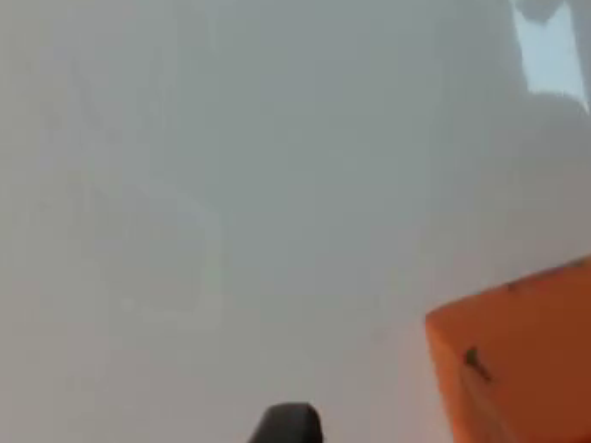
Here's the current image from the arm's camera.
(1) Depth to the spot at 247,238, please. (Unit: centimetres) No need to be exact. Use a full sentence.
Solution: The estimated depth of the spot at 247,238 from the camera is 17 centimetres.
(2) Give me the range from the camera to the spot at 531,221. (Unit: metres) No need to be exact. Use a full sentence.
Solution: The camera is separated from the spot at 531,221 by 0.17 metres.
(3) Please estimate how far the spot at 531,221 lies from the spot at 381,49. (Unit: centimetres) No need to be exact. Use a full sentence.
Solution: A string stretched from the spot at 531,221 to the spot at 381,49 would measure 4 centimetres.
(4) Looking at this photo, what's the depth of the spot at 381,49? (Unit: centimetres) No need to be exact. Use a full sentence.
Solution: The distance between the lens and the spot at 381,49 is 16 centimetres.
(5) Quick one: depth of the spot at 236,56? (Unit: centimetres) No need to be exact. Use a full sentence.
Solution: The depth of the spot at 236,56 is 16 centimetres.
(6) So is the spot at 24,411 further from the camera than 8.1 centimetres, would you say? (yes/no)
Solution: Yes.
